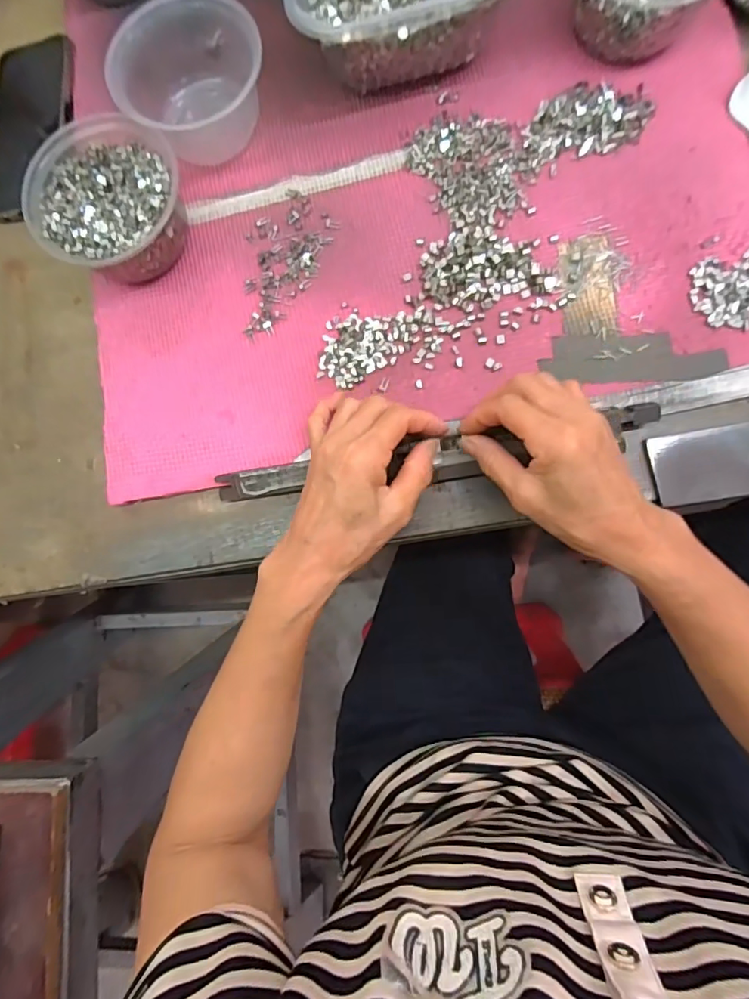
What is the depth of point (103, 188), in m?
0.362
